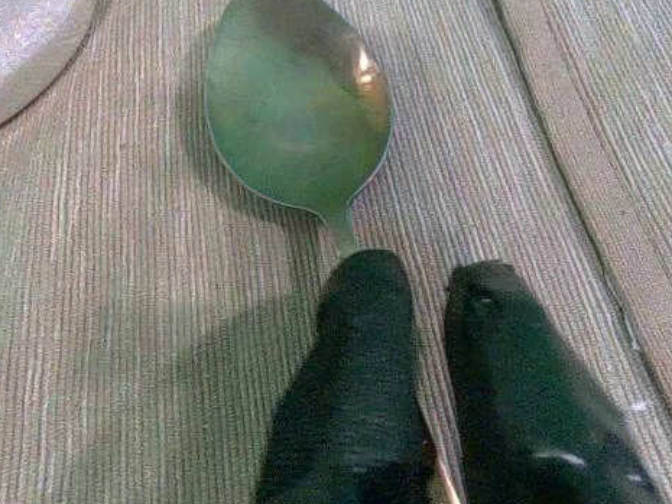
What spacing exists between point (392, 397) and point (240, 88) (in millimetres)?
96

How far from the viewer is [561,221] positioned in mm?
126

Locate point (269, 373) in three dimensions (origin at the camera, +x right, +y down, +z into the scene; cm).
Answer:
(-1.3, 2.5, 12.3)

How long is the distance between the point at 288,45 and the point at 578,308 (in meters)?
0.089

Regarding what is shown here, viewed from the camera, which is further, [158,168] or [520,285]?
[158,168]

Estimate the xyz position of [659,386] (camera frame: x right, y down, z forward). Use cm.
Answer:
(6.3, 2.6, 11.1)

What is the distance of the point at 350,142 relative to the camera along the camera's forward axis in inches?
5.21

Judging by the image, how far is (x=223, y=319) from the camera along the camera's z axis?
0.421 ft

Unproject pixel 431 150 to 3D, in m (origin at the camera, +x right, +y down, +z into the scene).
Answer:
(0.022, -0.024, 0.136)

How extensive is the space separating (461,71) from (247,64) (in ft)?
0.173

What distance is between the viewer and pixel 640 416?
0.109 m

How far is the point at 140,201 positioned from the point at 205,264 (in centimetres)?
2.4

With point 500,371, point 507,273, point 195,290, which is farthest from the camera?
point 195,290

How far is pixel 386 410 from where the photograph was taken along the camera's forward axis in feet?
0.207

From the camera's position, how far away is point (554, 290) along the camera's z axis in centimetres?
12.0

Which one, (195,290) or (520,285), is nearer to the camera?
(520,285)

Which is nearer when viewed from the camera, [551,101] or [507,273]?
[507,273]

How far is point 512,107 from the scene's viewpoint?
0.457 ft

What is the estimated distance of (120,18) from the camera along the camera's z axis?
0.165 meters

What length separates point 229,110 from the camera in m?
0.138

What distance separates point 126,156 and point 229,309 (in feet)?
0.162

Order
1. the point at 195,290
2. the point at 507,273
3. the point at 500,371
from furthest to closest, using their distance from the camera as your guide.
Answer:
the point at 195,290, the point at 507,273, the point at 500,371

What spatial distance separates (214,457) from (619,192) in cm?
10.1
